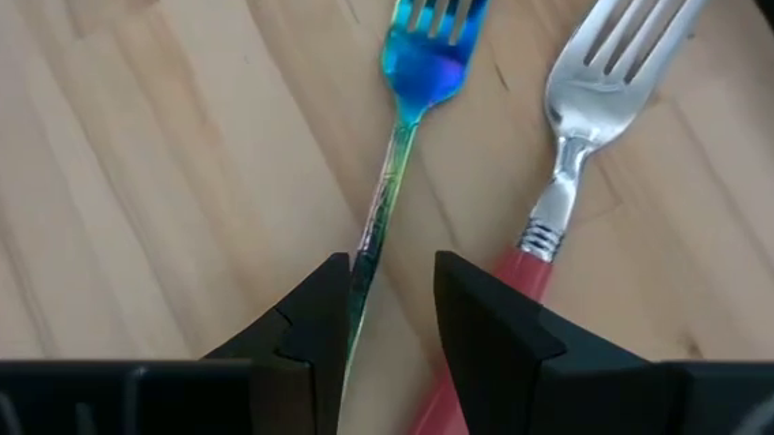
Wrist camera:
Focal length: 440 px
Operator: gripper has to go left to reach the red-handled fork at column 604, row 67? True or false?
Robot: false
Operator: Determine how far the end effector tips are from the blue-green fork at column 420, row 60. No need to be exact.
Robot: Roughly 6 centimeters.
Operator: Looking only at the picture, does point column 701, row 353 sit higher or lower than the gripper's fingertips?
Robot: Point column 701, row 353 is lower in the picture.
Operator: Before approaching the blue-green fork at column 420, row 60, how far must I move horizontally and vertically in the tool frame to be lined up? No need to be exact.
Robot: Shift 1 centimeter right and 5 centimeters up.
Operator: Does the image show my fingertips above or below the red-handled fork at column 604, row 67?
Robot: In the image, the fingertips are below the red-handled fork at column 604, row 67.
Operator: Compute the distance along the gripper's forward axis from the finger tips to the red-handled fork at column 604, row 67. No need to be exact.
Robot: 3 centimeters along the approach axis.
